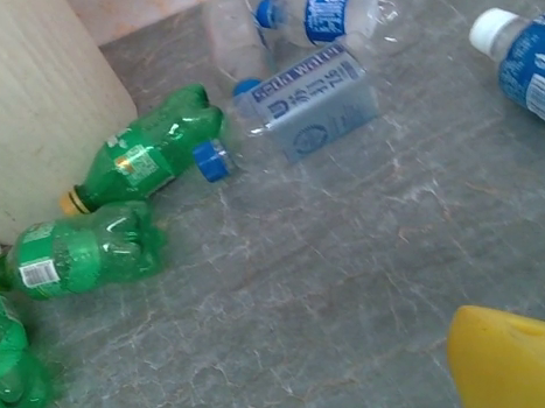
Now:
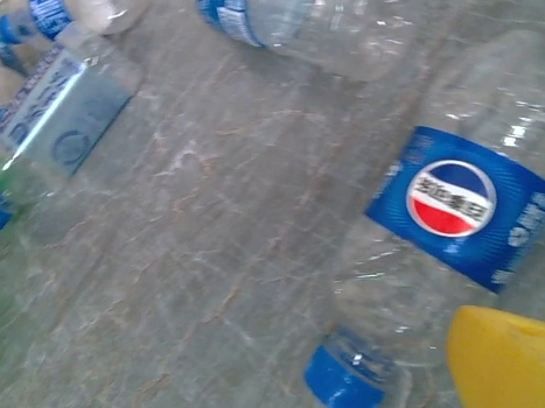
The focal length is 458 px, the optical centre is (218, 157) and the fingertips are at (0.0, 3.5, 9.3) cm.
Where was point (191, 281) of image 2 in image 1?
[403, 308]
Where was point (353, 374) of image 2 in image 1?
out of view
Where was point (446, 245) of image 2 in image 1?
out of view
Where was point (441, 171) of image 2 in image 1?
out of view
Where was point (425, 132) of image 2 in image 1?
out of view
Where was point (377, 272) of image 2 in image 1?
out of view
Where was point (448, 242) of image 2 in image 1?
out of view
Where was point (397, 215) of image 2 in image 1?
out of view
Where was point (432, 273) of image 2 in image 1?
out of view
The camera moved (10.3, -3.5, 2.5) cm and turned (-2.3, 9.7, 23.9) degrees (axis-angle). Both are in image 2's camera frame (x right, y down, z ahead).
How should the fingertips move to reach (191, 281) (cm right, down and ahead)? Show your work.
Same point in image 1: (403, 308)
Lens distortion: small
Without the rotation = (403, 308) rotated by (2.3, -9.7, -23.9) degrees = (356, 214)
Parallax in x = 356 − 191 = 165 px
Pixels from centre = 356 − 218 = 138 px
Depth = (focal length × move right − pixels from centre × move ahead) ÷ parallax = (458 × 10.3 − 138 × 2.5) ÷ 165 = (4717.4 − 345) ÷ 165 = 4372.4 ÷ 165 = 26.5 cm
Right of the camera = (x − centre x) × depth ÷ focal length = (191 − 218) × 26.5 ÷ 458 = -1.6 cm
Down from the camera = (y − centre y) × depth ÷ focal length = (281 − 157) × 26.5 ÷ 458 = 7.2 cm
Offset = (right, down, depth) − fingertips = (-1.6, 7.2, 26.5) − (0.0, 3.5, 9.3) = (-1.6, 3.7, 17.2) cm
Would the fingertips close on that exact spot? no
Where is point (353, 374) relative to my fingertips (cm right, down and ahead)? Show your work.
Same point in image 1: out of view, so can't triangulate
Depth by eye ≈ 17.0 cm
Right of the camera = (x − centre x) × depth ÷ focal length = (353 − 218) × 17.0 ÷ 458 = 5.0 cm
Down from the camera = (y − centre y) × depth ÷ focal length = (374 − 157) × 17.0 ÷ 458 = 8.1 cm
Offset = (right, down, depth) − fingertips = (5.0, 8.1, 17.0) − (0.0, 3.5, 9.3) = (5.0, 4.6, 7.7) cm
Would the fingertips close on that exact spot? no
